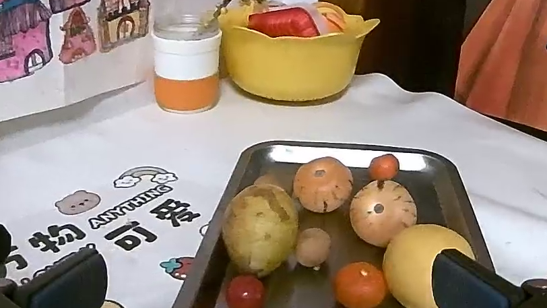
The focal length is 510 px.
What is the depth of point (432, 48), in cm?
91.4
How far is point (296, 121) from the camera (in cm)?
60.3
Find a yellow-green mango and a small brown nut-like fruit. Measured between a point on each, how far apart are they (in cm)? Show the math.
Yellow-green mango: at (261, 228), depth ≈ 32.5 cm
Small brown nut-like fruit: at (312, 246), depth ≈ 34.3 cm
Difference in the image plane ≈ 3.9 cm
Depth difference = 34.3 - 32.5 = 1.8 cm
Total distance = √(difference in the image plane² + depth difference²) = √(3.9² + 1.8²) = 4.3 cm
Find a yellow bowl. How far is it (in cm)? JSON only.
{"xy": [298, 66], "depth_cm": 59.8}
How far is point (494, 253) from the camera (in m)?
0.369
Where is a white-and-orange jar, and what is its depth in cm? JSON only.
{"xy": [188, 66], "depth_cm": 57.9}
